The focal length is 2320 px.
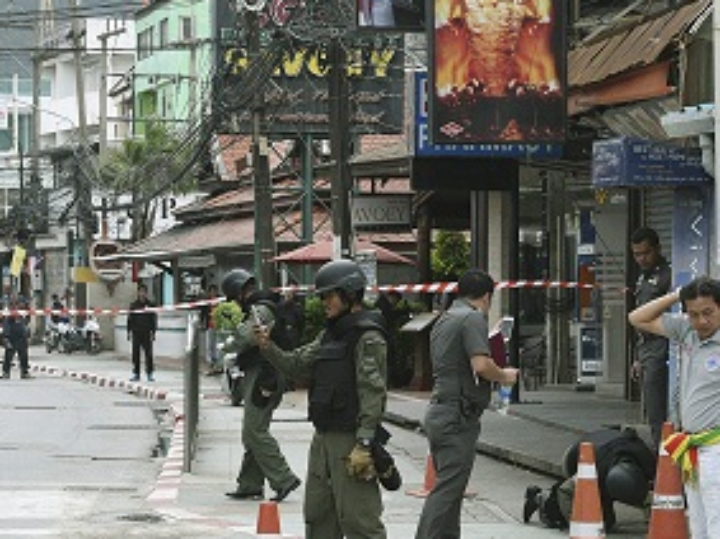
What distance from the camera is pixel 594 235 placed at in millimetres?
32251

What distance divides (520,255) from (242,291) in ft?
52.3

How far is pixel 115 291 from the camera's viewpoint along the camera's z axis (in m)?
77.4

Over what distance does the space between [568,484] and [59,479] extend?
20.1 feet

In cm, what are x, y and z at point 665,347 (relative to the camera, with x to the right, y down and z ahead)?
(242, 61, 1843)

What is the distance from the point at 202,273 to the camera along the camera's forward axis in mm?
62559

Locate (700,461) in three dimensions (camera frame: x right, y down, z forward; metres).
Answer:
(1.78, 1.00, 12.14)

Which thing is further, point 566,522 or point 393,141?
point 393,141

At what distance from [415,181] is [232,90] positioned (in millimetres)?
12707

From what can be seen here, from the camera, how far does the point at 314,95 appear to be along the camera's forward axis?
4608 centimetres

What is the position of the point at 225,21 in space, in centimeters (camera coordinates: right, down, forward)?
(-446, -820, 7661)

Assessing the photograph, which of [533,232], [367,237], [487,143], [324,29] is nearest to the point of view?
[487,143]

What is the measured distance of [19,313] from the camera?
120 feet

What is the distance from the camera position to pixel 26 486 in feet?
67.1

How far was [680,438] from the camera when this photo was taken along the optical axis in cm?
1249

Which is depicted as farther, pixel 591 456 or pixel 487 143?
pixel 487 143

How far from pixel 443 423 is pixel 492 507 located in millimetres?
5696

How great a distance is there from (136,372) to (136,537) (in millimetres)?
27180

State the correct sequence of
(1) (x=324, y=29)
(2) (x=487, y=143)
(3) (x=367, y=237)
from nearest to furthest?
1. (2) (x=487, y=143)
2. (1) (x=324, y=29)
3. (3) (x=367, y=237)

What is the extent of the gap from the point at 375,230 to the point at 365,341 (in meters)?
34.1

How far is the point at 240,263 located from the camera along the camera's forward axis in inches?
2187

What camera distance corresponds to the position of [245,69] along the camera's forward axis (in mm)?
42533
